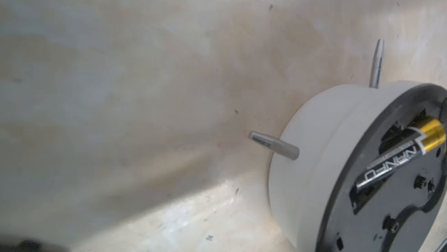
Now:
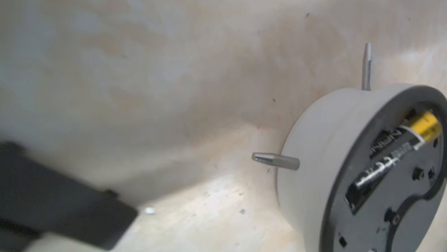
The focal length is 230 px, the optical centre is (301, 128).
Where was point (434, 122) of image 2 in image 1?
moved
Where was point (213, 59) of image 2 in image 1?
[149, 72]
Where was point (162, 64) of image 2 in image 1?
[76, 85]
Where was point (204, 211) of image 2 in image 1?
[161, 244]
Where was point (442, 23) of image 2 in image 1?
[436, 6]
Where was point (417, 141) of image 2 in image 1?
moved
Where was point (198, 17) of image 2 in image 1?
[120, 21]
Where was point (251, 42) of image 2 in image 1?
[199, 46]
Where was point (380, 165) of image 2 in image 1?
moved
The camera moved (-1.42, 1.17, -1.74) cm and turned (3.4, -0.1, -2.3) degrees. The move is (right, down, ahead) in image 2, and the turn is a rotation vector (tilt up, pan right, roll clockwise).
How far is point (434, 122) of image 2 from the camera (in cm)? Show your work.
Same point in image 1: it moved, so can't triangulate
Depth ≈ 11.9 cm
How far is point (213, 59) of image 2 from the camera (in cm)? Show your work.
Same point in image 1: (149, 72)
Lens distortion: small, but non-square pixels can throw off triangulation
Depth ≈ 9.7 cm
